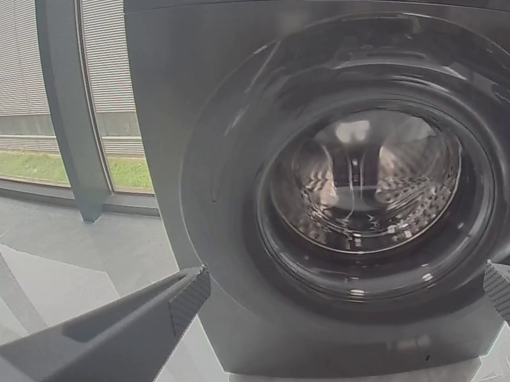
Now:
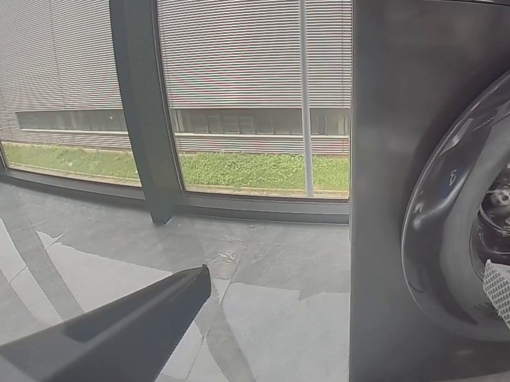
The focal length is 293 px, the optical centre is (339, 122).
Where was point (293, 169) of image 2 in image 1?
hidden
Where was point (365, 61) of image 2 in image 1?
[138, 68]
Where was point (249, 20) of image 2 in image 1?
hidden
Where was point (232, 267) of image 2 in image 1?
[146, 262]
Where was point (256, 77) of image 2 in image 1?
hidden
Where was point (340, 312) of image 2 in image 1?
hidden
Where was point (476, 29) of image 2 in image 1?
[225, 28]
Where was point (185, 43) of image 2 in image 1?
[106, 48]
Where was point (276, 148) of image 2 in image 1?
hidden
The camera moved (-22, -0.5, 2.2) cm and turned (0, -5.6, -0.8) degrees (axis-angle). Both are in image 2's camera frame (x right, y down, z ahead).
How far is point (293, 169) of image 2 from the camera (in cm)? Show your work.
Match in image 1: hidden, so can't triangulate
Estimated depth ≈ 107.3 cm
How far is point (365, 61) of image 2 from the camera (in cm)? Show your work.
Match in image 1: (138, 68)
Lens distortion: too large to triangulate
Estimated depth ≈ 28.3 cm
